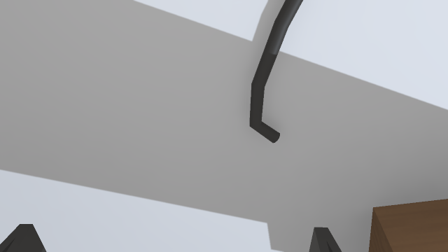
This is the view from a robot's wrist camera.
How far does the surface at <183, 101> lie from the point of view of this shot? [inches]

3.9 inches.

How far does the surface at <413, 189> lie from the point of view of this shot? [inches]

4.7 inches.

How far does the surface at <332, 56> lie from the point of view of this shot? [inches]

3.6 inches.

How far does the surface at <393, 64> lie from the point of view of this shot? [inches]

3.7 inches.

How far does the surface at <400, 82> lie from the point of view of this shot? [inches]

3.8 inches.

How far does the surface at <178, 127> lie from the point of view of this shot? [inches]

4.1 inches.

